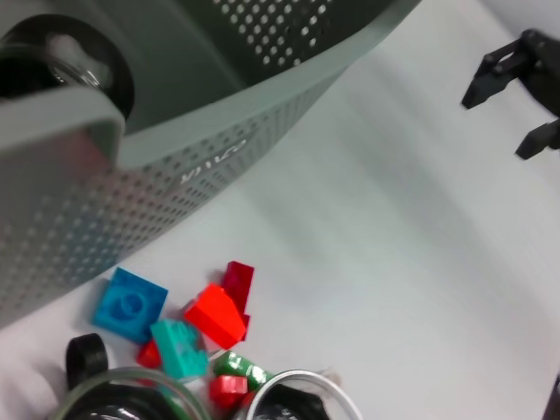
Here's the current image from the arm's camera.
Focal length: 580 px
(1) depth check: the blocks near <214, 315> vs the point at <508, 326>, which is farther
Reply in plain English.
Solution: As for the blocks near <214, 315> and the point at <508, 326>, the farther away is the point at <508, 326>.
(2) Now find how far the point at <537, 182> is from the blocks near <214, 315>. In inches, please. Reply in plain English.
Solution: The estimated distance from the point at <537, 182> to the blocks near <214, 315> is 18 inches.
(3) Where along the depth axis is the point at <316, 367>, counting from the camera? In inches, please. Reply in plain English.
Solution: Seen from the camera, the point at <316, 367> lies at a depth of 14 inches.
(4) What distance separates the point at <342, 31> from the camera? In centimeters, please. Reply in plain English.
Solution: The distance between the lens and the point at <342, 31> is 40 centimeters.
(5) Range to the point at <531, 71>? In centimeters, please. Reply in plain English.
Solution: The point at <531, 71> sits 40 centimeters from the camera.
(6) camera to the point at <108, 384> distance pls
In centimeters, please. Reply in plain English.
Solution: From the viewpoint of this photo, the point at <108, 384> is 26 centimeters away.
